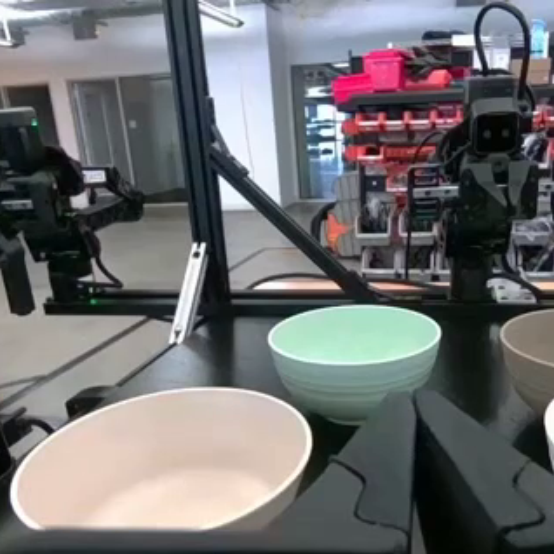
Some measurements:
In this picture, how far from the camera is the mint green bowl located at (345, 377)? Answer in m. About 0.438 meters.
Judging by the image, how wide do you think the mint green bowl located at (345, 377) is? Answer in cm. About 12.9 centimeters.
